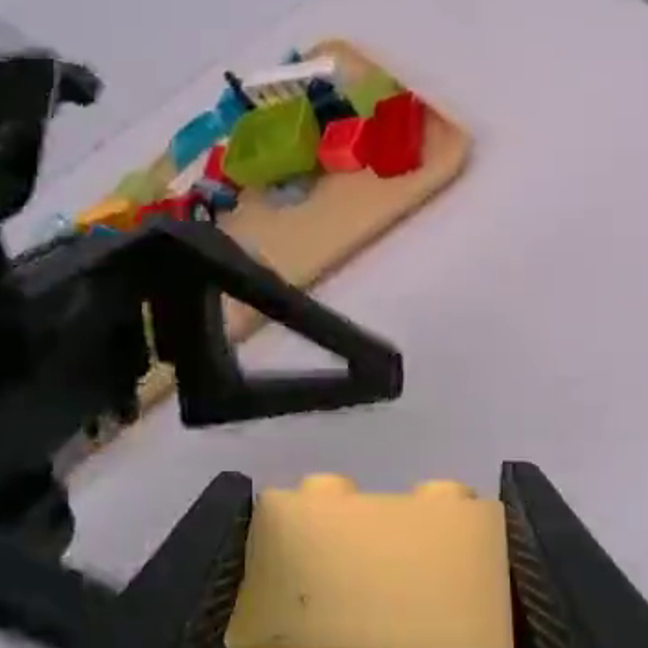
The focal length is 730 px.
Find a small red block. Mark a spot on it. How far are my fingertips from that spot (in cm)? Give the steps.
Where the fingertips would meet: pixel (384, 509), depth ≈ 9.5 cm
Small red block: pixel (400, 116), depth ≈ 51.5 cm
Ahead = object depth − fingertip depth = 51.5 − 9.5 = 42.0 cm
Right of the fingertips ≈ 1.4 cm
Down from the fingertips ≈ -12.5 cm
Total distance = √(ahead² + right² + down²) = √(42.0² + 1.4² + (-12.5)²) = 43.8 cm
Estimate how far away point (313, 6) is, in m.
0.767
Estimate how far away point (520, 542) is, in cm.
8.1
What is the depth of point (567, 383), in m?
0.351
